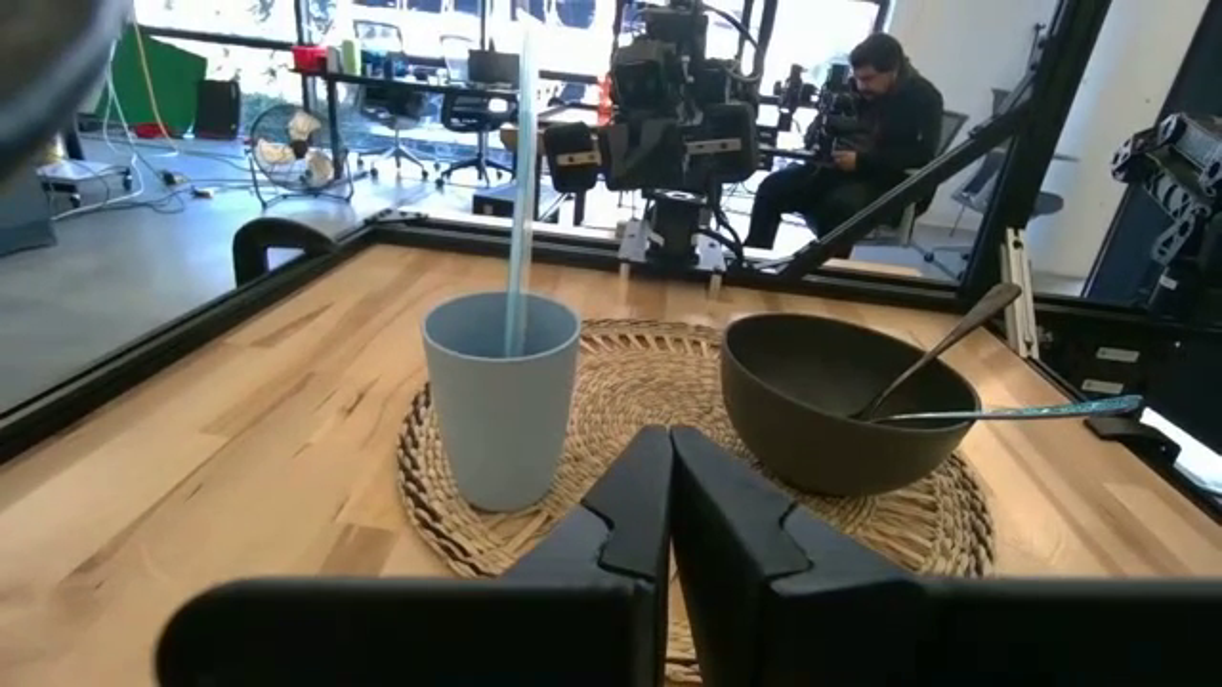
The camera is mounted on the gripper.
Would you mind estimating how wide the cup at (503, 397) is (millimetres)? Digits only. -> 67
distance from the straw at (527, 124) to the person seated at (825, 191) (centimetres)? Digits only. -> 236.7
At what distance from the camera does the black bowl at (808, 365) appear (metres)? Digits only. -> 0.435
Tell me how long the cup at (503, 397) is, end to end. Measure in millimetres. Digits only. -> 119
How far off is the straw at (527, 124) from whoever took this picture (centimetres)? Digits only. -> 33.5
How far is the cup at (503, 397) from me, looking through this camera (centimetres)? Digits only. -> 29.0
